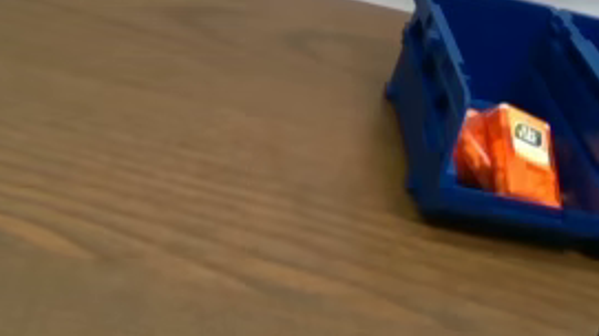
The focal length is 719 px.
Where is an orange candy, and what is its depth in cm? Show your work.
Location: (511, 155)
Edge pixels: (503, 198), (524, 111)
Apparent span = √((524 − 503)² + (198 − 111)²) = 89 px
Real span ≈ 5.1 cm
Depth = focal length × real span / apparent span = 719 × 5.1 / 89 = 41.2 cm
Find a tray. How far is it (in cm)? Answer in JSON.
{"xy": [578, 144], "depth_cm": 40.2}
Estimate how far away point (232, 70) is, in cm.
48.3
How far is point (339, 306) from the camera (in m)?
0.33
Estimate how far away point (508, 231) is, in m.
0.39
